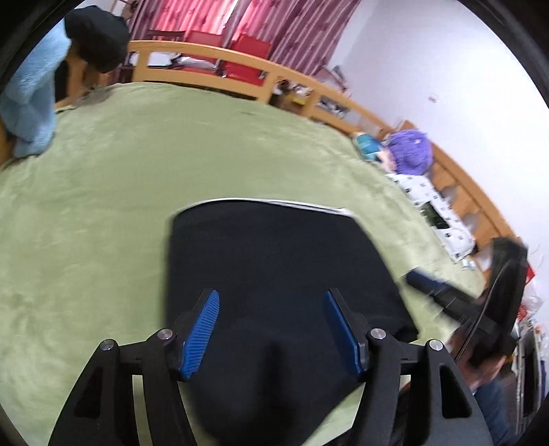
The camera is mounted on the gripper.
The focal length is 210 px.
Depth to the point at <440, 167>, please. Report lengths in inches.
The range from the camera to the point at <440, 167> is 41.7 inches.
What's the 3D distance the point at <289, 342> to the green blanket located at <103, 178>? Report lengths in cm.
The distance separating the point at <289, 342> and the green blanket located at <103, 178> is roughly 39.9 centimetres.
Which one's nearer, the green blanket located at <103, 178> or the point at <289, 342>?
Between the green blanket located at <103, 178> and the point at <289, 342>, the one more in the foreground is the point at <289, 342>.
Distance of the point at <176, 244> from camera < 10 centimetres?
no
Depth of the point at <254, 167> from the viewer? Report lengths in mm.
The z-distance from the camera to the point at <254, 167> is 492 millimetres.
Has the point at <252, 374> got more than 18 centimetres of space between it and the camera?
no
